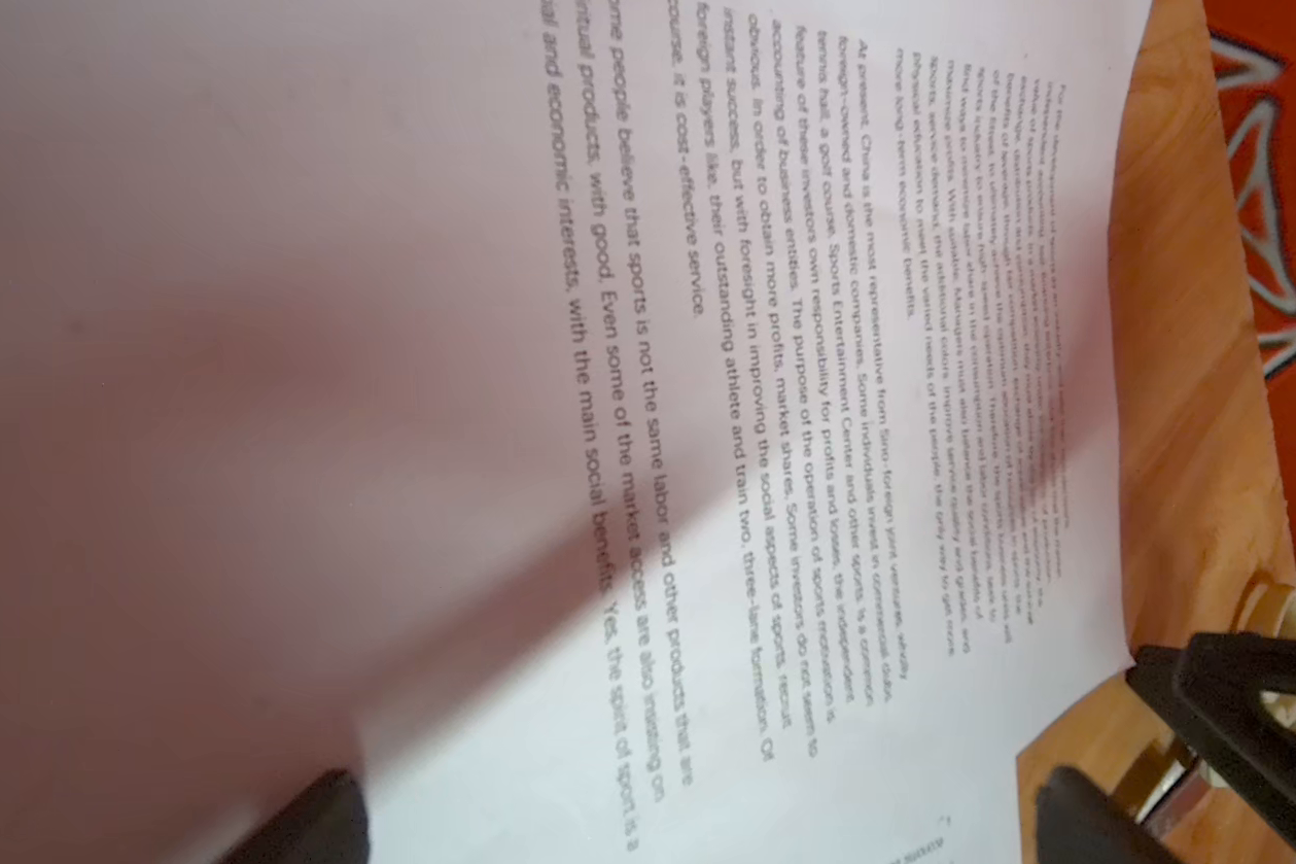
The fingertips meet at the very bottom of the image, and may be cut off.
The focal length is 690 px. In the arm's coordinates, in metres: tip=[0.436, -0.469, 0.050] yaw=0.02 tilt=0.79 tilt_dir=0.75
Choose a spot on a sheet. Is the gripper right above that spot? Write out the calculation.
Sheet: at (400, 301)
Going straight down, the gripper lands at: (586, 736)
Offset right in the image ≈ -0.031 m
Offset up in the image ≈ 0.066 m
Image right, in the arm's axes = (cos(yaw), sin(yaw)) = (cos(0.02), sin(0.02)) = (1.000, 0.020)
Image up, in the arm's axes = (-sin(yaw), cos(yaw)) = (-0.020, 1.000)
Move = offset right × image right + offset up × image up = -0.031 × (1.000, 0.020) + 0.066 × (-0.020, 1.000) = (-0.032, 0.065) m
Goal = tip + move = (0.436, -0.469) + (-0.032, 0.065) = (0.404, -0.404) m
Length of the move = √((-0.032)² + 0.065²) = 0.072 m
Lined up (within 0.02 m)? 0.072 ≥ 0.02, so no
